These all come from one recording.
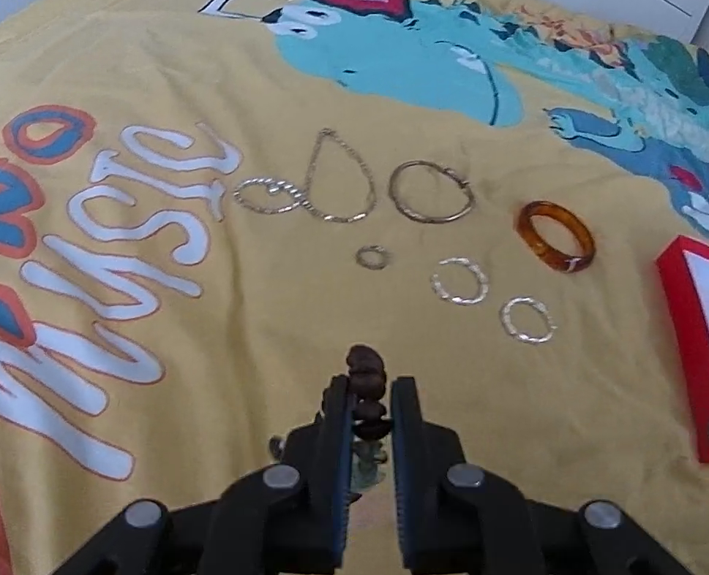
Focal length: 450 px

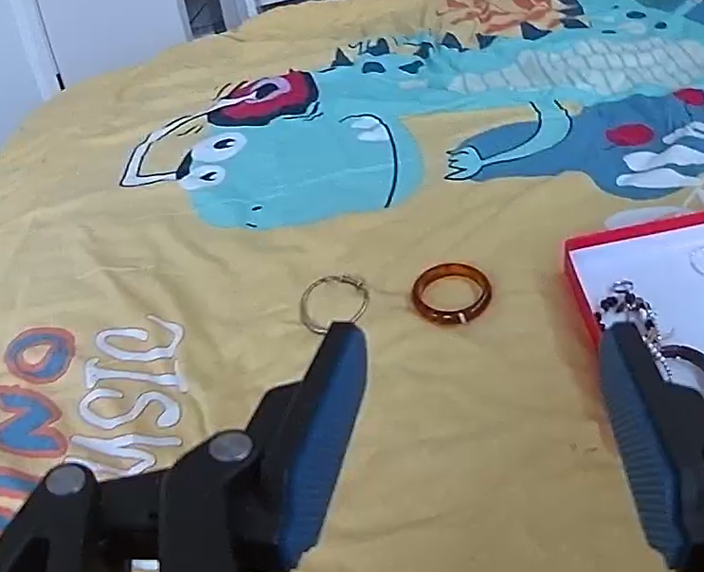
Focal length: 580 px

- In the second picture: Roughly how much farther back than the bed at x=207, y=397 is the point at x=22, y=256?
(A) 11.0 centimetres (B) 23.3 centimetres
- B
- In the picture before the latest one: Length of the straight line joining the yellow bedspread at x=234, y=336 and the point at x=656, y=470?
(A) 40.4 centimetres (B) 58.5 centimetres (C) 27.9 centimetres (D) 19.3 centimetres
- C
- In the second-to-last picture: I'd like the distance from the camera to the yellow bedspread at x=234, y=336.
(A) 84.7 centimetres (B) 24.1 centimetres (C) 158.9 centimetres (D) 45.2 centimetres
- B
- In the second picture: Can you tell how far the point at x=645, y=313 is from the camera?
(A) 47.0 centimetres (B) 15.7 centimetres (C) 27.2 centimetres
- A
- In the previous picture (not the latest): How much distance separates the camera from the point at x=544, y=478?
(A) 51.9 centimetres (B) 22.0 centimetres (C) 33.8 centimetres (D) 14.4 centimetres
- B
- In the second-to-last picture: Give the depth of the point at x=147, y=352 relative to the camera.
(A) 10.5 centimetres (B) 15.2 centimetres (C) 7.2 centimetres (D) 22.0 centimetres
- D
